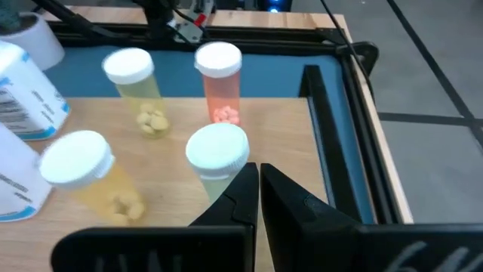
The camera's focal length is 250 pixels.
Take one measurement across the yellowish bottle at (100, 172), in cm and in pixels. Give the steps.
True size ≈ 2.6 cm
Opposite edges: (82, 202), (112, 154)
Apparent size = sqrt((112 - 82)^2 + (202 - 154)^2) = 57 px
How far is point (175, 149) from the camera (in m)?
0.179
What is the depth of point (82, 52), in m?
0.519
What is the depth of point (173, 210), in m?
0.150
